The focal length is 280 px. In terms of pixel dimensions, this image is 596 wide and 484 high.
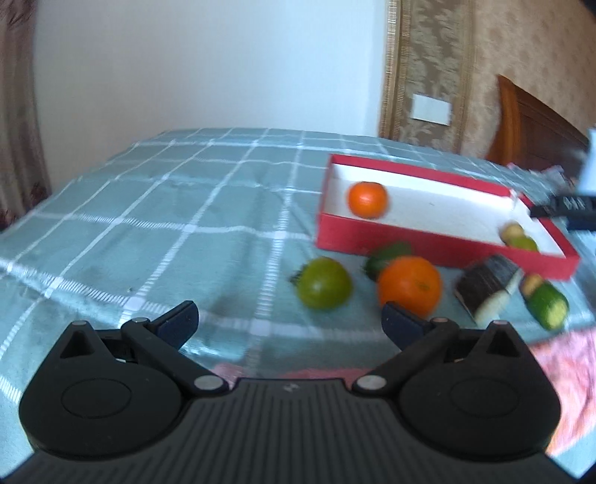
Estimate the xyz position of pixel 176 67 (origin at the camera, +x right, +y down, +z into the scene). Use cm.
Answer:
(-35.3, -51.9, 69.2)

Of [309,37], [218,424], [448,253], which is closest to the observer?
[218,424]

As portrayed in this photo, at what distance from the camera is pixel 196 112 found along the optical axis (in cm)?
78.4

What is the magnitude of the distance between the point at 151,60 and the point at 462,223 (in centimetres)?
91.2

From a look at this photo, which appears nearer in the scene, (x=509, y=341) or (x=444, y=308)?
(x=509, y=341)

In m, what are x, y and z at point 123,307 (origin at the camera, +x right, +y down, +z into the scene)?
(-0.113, 0.049, 0.159)

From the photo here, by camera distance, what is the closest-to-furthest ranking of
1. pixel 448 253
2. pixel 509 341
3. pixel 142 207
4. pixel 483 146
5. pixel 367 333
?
pixel 509 341 → pixel 367 333 → pixel 448 253 → pixel 142 207 → pixel 483 146

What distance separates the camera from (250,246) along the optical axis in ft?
0.760

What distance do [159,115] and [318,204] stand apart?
728 mm

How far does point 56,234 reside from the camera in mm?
224

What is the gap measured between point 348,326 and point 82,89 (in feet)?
3.367

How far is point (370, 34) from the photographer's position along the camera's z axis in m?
0.728

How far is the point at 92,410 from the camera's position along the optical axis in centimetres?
4.0

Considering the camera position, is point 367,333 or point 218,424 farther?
point 367,333

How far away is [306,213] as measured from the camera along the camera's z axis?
0.940 ft

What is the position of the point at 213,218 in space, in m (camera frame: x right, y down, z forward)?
(-0.076, -0.016, 0.268)

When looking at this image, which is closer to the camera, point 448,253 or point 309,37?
point 448,253

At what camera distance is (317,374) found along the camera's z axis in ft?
0.438

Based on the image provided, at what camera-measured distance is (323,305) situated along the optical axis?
0.164 metres

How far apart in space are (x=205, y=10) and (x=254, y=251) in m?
0.832

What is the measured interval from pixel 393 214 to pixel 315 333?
7.31 inches

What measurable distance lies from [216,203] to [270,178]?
3.79 inches

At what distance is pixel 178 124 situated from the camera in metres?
0.790
